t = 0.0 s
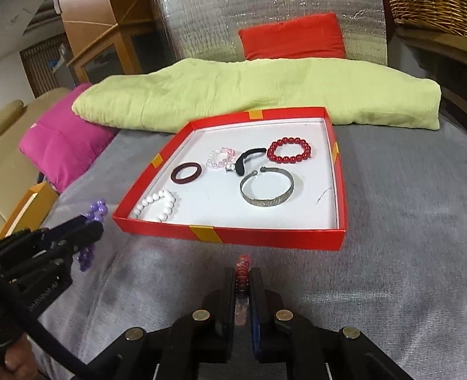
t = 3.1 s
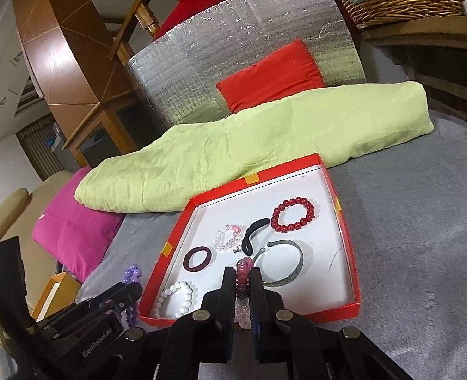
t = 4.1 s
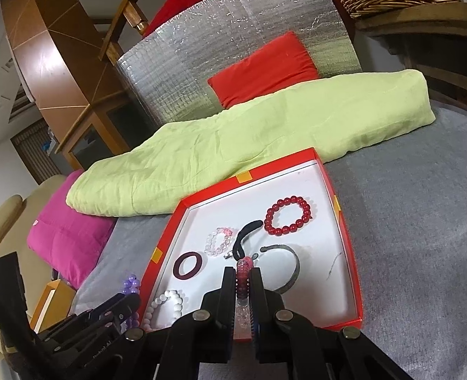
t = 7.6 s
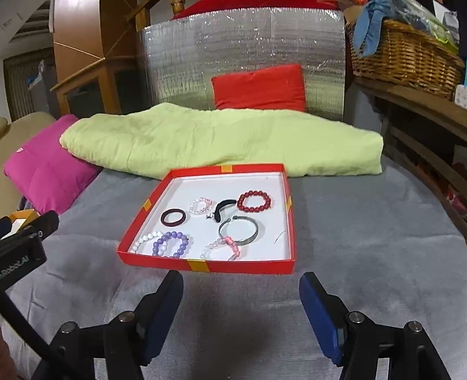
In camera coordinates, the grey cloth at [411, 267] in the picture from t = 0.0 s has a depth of 0.135 metres.
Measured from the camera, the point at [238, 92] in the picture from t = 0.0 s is 0.400 metres away.
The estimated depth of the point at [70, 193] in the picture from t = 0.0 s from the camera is 0.421 metres.
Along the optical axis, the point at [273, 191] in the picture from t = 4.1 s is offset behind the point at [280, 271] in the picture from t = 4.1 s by 0.120 metres.
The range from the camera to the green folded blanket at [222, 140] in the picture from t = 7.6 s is 0.518 metres.
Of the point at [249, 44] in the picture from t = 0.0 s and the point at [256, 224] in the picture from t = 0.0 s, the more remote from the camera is the point at [249, 44] in the picture from t = 0.0 s.
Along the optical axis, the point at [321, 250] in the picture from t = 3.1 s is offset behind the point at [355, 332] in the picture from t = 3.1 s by 0.164 metres.
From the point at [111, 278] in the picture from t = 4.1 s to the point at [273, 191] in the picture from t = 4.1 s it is 0.372 metres.
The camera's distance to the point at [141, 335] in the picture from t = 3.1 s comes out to 0.060 metres.
